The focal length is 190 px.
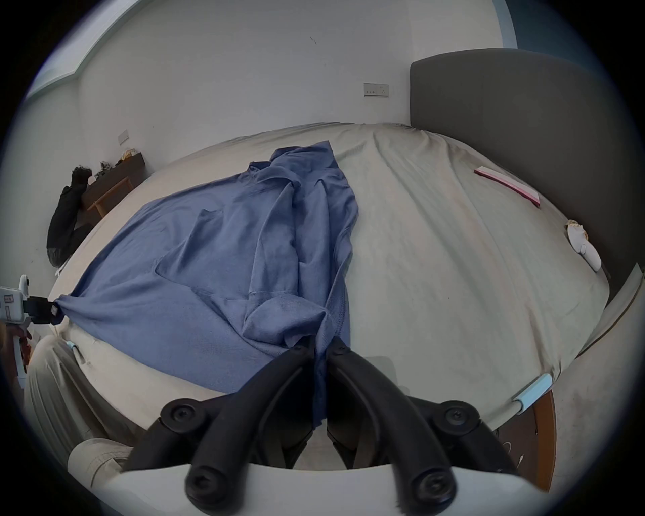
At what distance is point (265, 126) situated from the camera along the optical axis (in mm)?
1094

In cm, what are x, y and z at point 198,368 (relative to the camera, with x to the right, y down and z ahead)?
(-9.9, 8.8, 11.4)

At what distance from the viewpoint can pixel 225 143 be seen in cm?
102.4

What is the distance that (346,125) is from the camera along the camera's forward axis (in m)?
0.960

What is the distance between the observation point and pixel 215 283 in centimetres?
17.5

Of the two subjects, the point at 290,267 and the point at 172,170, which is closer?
the point at 290,267

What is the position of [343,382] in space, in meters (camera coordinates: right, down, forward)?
(0.009, 0.053, 0.069)

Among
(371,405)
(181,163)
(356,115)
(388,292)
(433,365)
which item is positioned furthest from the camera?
(356,115)

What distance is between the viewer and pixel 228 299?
16.0cm

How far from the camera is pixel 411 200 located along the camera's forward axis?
10.42 inches

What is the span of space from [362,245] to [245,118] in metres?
1.402

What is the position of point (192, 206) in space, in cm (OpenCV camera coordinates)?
(-25.4, -10.1, 30.8)

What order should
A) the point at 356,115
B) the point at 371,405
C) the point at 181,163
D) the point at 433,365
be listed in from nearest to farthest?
the point at 371,405
the point at 433,365
the point at 181,163
the point at 356,115

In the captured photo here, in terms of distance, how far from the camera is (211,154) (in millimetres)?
828

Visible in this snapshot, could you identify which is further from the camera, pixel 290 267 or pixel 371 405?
pixel 290 267

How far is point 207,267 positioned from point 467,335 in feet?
0.870

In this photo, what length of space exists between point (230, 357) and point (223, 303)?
5.2 centimetres

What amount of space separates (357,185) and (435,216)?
14.1 cm

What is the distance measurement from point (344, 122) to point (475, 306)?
52.04 inches

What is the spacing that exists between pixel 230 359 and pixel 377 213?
234mm

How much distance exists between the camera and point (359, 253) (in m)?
0.196

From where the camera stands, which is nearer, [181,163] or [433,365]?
[433,365]

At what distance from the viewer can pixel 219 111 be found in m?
0.957
